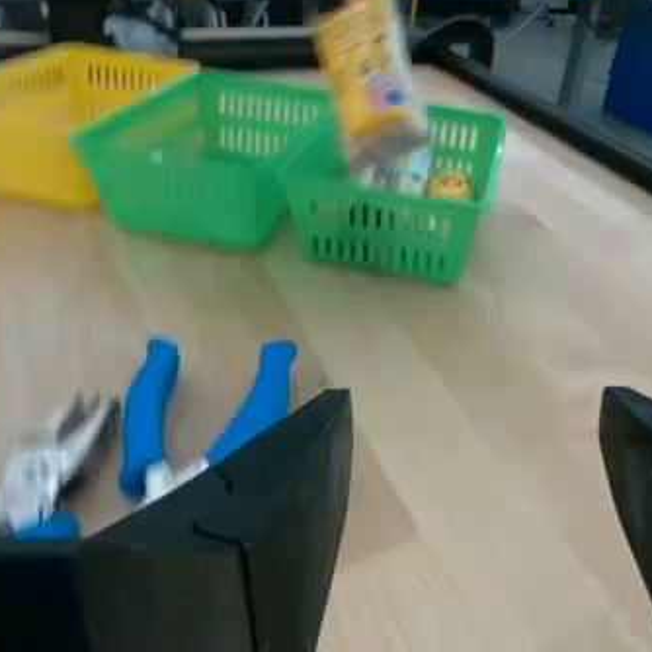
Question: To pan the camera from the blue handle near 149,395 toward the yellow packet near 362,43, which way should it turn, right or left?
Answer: right

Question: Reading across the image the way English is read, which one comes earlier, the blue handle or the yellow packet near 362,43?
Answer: the blue handle

